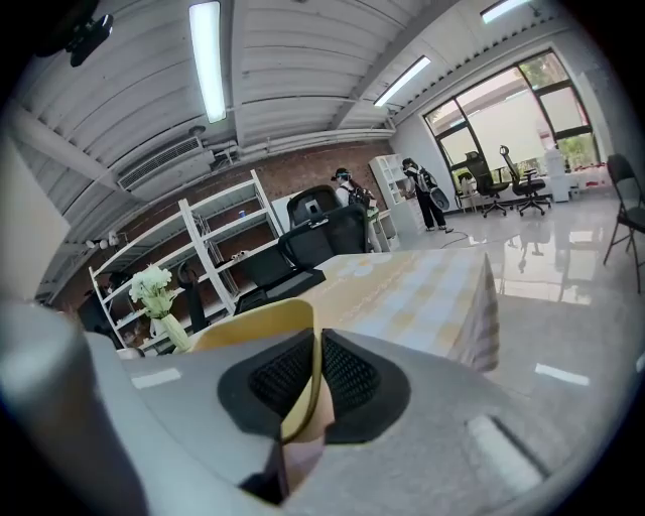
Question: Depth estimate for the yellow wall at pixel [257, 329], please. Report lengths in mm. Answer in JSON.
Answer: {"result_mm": 155}

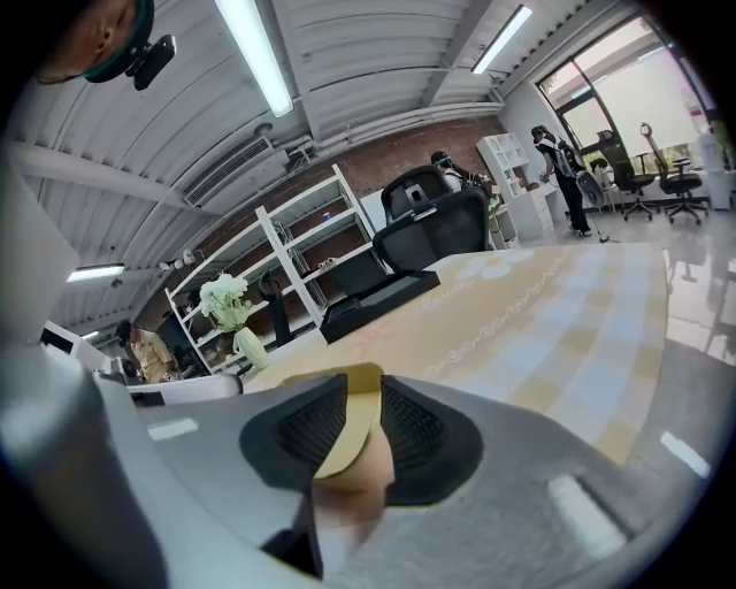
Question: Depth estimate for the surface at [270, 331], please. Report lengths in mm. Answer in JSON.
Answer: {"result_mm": 2432}

